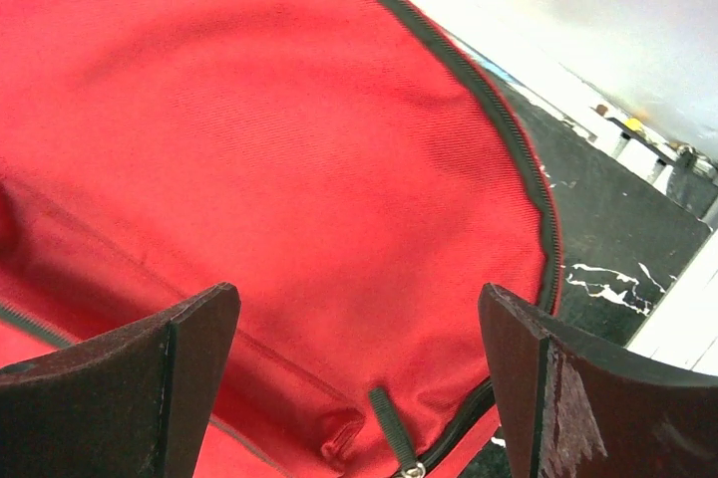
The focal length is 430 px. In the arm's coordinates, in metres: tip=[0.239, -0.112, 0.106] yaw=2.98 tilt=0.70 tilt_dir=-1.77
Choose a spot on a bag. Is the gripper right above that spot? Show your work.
Bag: pixel (267, 144)
Going straight down, the gripper lands at: (357, 256)
Error right in the picture ≈ -0.041 m
Error up in the picture ≈ 0.053 m
Picture right, in the arm's axes = (cos(yaw), sin(yaw)) = (cos(2.98), sin(2.98)) = (-0.987, 0.161)
Picture up, in the arm's axes = (-sin(yaw), cos(yaw)) = (-0.161, -0.987)
Move = error right · picture right + error up · picture up = -0.041 · (-0.987, 0.161) + 0.053 · (-0.161, -0.987) = (0.032, -0.059) m
Target = tip + move = (0.239, -0.112) + (0.032, -0.059) = (0.271, -0.171) m
Distance to move = √(0.032² + (-0.059)²) = 0.067 m
Lined up (within 0.02 m)? 0.067 ≥ 0.02, so no
